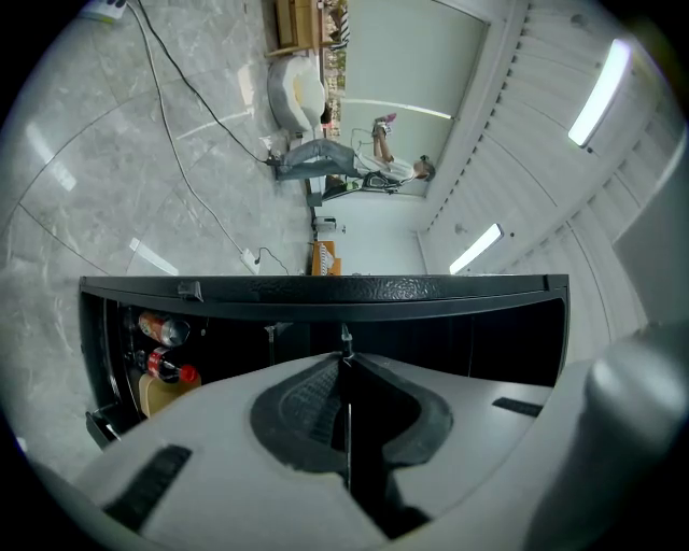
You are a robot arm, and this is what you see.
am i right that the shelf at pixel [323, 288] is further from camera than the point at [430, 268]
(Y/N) N.
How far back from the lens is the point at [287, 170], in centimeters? It's about 145 cm away.
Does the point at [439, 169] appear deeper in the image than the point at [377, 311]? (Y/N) Y.
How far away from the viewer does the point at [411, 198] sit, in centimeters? 321 cm or so.
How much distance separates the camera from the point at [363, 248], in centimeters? It's 374 cm away.
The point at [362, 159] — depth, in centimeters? Close to 131 cm.
